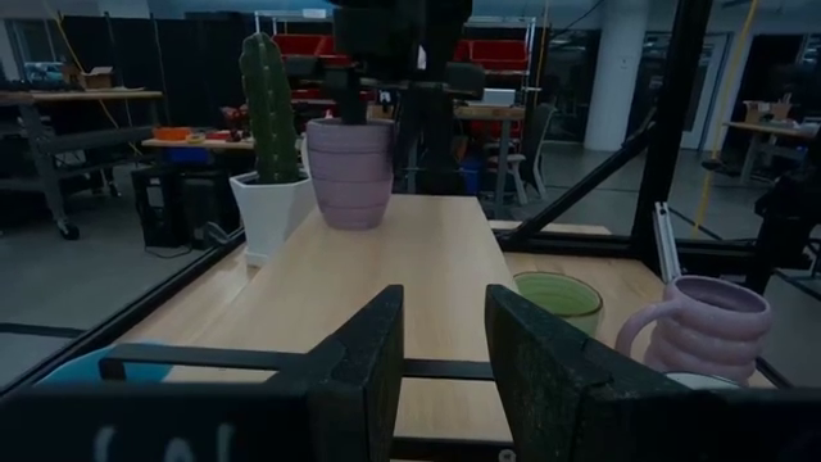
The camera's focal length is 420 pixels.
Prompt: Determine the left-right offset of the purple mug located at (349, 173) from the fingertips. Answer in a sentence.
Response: Compared with the fingertips, the purple mug located at (349, 173) sits off to the side by 0.071 m left.

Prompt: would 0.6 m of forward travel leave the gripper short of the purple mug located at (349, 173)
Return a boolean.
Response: False

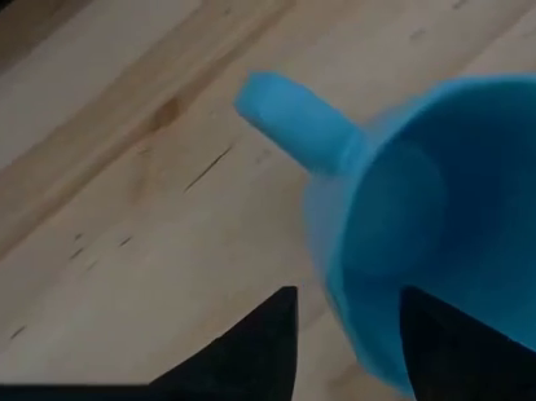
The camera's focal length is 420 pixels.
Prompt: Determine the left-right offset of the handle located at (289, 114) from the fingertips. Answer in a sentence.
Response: Compared with the fingertips, the handle located at (289, 114) sits off to the side by 0.017 m left.

